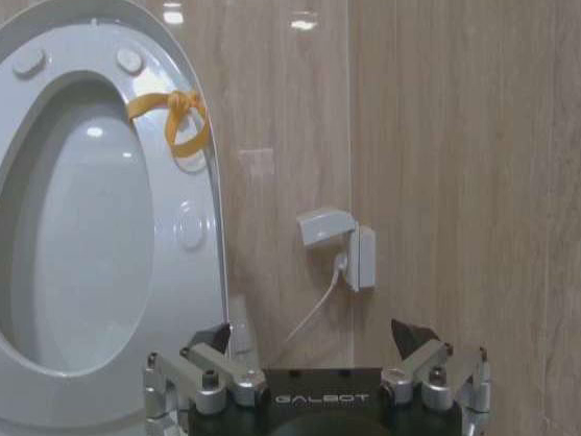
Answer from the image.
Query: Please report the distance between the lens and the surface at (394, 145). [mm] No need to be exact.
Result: 666 millimeters
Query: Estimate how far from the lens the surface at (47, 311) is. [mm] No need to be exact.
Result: 437 millimeters
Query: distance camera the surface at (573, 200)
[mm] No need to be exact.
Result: 292 millimeters
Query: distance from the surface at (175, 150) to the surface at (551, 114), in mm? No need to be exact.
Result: 400 millimeters
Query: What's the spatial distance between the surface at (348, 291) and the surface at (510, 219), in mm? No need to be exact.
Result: 417 millimeters
